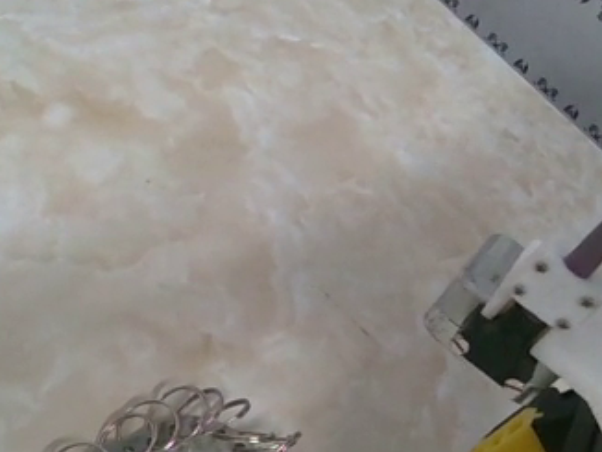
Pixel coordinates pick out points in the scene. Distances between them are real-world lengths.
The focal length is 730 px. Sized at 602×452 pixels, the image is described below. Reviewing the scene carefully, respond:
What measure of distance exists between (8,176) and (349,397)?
17.2 centimetres

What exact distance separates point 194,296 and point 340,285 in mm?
77

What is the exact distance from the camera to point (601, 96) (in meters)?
0.63

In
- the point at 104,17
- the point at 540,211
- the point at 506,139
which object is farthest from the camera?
the point at 506,139

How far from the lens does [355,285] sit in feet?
1.16

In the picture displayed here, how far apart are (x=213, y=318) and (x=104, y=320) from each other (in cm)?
4.7

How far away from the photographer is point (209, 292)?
0.31m

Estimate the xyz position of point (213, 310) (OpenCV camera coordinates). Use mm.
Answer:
(-37, 36, 304)

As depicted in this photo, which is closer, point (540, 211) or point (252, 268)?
point (252, 268)

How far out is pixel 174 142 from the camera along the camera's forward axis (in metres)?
0.36

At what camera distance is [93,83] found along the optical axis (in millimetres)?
357

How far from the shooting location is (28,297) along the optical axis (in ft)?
0.88

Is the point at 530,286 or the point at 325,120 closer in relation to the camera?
the point at 530,286

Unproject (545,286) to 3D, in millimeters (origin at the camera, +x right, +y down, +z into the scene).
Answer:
(63, 16, 189)

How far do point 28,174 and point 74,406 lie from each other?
0.354ft

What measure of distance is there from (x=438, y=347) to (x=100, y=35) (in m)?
0.23

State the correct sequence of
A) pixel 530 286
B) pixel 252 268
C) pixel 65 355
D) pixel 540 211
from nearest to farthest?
pixel 530 286, pixel 65 355, pixel 252 268, pixel 540 211

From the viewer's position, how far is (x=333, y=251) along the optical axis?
359mm

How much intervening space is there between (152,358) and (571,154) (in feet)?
1.22

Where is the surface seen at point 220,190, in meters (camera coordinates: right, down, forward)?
(-0.039, -0.016, 0.350)

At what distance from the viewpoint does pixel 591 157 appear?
0.54m

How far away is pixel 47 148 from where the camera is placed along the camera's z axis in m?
0.32

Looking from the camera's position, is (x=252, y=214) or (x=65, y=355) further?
(x=252, y=214)
